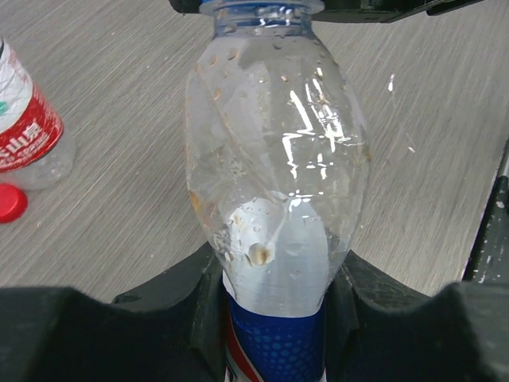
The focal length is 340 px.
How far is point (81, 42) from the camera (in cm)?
35.5
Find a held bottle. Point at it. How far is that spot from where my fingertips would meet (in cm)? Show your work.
Where the fingertips would meet: pixel (274, 234), depth ≈ 14.9 cm
Held bottle: pixel (274, 159), depth ≈ 7.9 cm
Ahead = object depth - fingertip depth = 7.9 - 14.9 = -7.0 cm
Right of the fingertips ≈ 0.2 cm
Down from the fingertips ≈ -2.6 cm
Straight-line distance = sqrt(ahead^2 + right^2 + down^2) = sqrt((-7.0)^2 + 0.2^2 + (-2.6)^2) = 7.5 cm
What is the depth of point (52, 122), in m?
0.251
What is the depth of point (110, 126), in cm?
32.5
